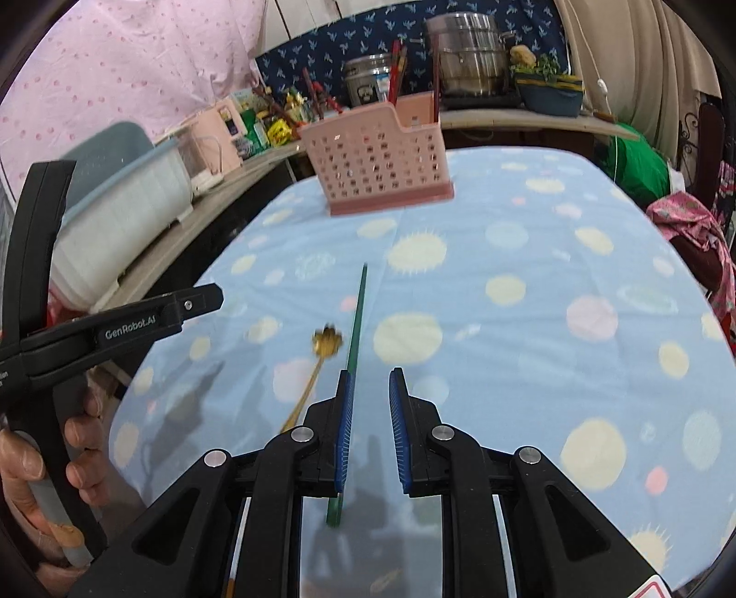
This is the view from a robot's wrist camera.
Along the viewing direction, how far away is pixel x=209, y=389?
236 millimetres.

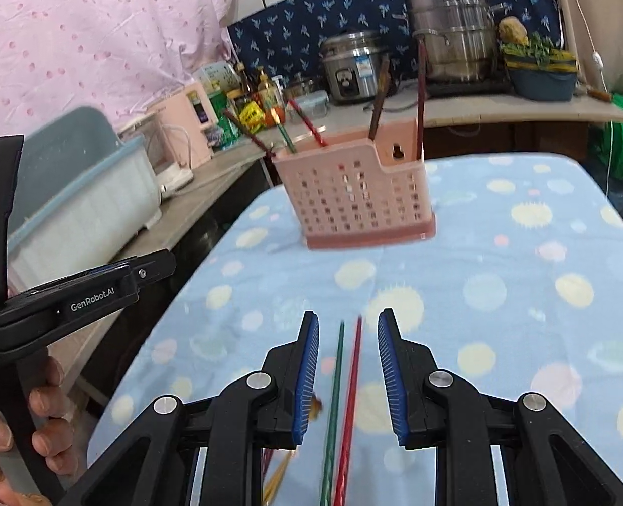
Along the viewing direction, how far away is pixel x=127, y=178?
507 millimetres.

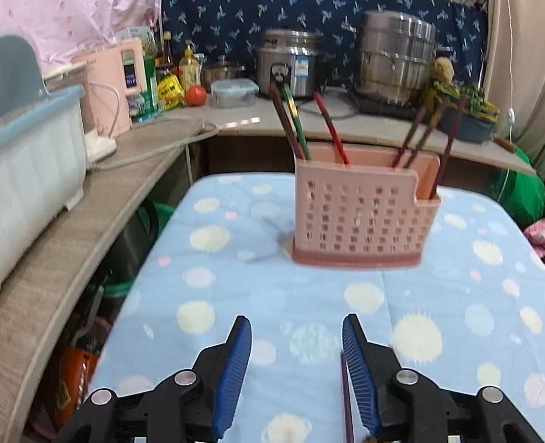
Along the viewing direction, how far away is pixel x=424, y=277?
356 millimetres.

